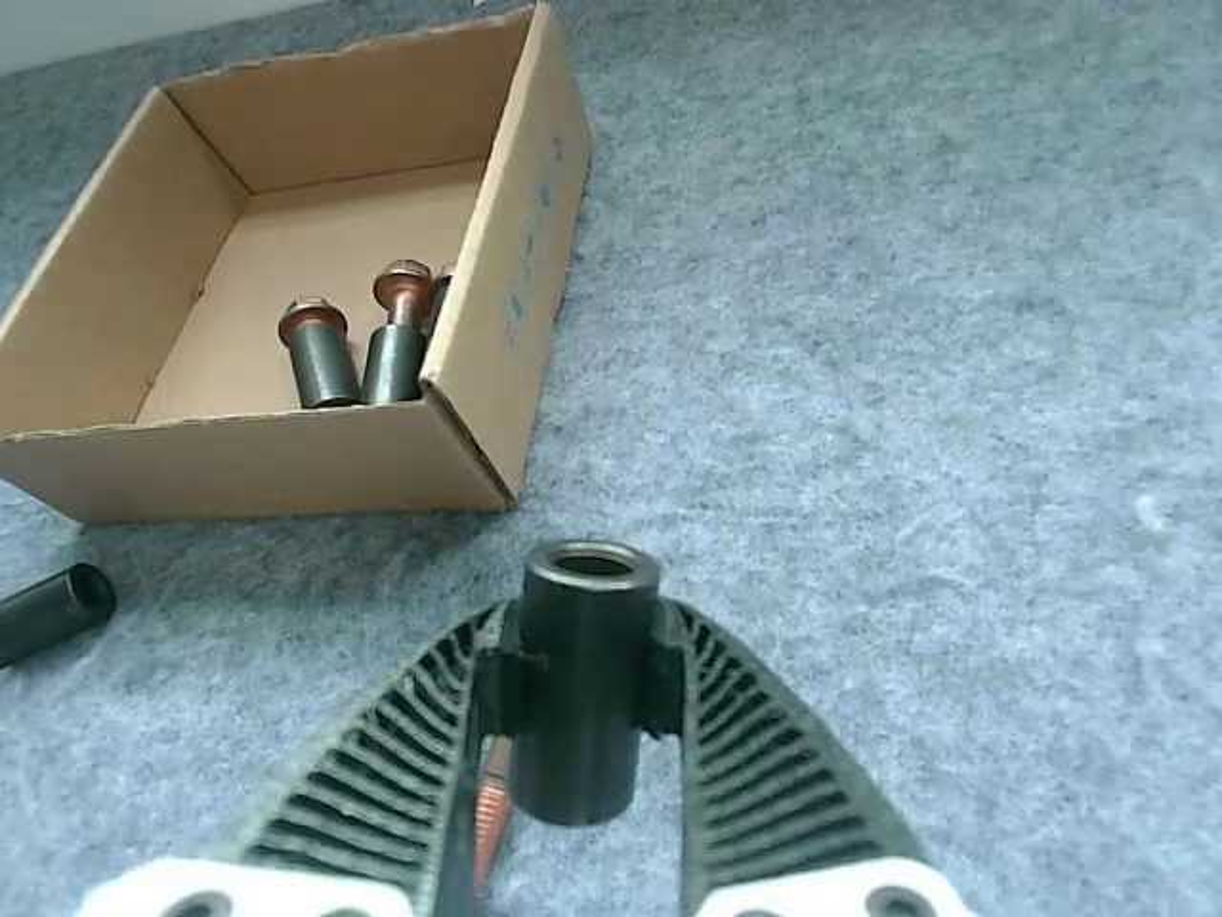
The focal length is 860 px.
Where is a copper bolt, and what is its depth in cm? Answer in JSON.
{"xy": [405, 281], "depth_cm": 26.4}
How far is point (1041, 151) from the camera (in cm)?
25.1
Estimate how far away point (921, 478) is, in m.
0.204
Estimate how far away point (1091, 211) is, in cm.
23.4
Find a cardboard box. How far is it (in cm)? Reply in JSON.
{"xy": [264, 182], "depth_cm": 33.8}
